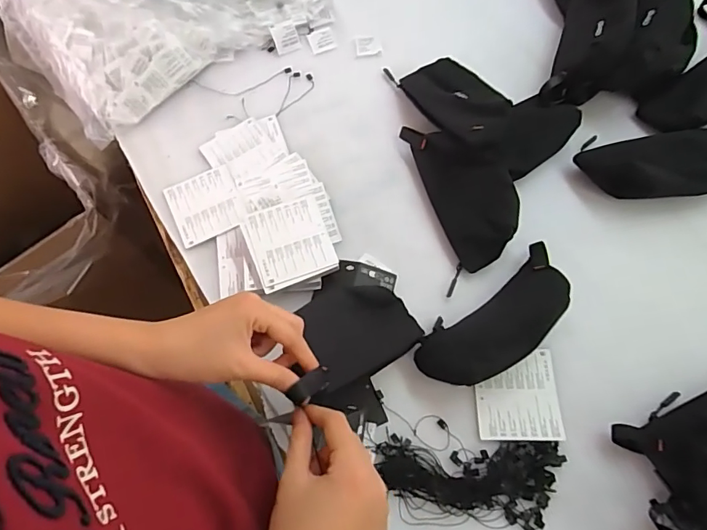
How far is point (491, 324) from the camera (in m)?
0.492
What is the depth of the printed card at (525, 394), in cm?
51.7
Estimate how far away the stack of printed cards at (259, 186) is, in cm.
59.2
